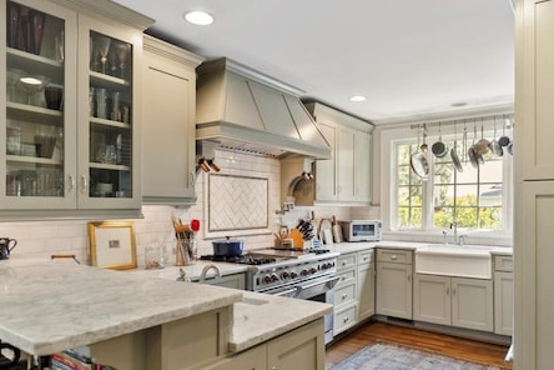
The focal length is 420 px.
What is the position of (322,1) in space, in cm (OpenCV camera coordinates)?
(24, -96, 229)

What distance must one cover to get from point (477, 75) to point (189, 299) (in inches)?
131

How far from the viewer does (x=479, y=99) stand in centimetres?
433

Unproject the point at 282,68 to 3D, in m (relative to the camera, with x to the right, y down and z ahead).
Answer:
(0.05, -0.91, 3.36)

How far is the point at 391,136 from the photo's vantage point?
5365 millimetres

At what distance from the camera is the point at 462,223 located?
4866 millimetres

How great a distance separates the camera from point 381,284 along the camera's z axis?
15.7ft

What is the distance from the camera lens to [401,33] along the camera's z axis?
2686 millimetres

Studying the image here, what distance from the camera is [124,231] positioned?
2868 millimetres

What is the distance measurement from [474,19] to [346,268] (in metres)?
2.60

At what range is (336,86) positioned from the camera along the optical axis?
387cm

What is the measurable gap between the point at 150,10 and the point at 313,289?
247 centimetres

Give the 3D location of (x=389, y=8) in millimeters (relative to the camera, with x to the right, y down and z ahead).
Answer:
(618, -959, 2355)

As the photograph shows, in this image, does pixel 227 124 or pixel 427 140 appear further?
pixel 427 140

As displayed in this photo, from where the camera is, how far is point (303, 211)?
4.76 meters

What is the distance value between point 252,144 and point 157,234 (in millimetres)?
1003

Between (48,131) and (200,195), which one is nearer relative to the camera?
(48,131)

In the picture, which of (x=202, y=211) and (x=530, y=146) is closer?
(x=530, y=146)

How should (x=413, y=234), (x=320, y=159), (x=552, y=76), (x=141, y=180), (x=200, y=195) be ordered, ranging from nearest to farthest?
(x=552, y=76)
(x=141, y=180)
(x=200, y=195)
(x=320, y=159)
(x=413, y=234)

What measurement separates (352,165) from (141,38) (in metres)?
3.01

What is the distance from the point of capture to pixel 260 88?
3510mm

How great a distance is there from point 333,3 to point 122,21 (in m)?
1.18

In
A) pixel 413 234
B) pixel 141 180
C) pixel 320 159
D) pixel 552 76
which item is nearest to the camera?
pixel 552 76
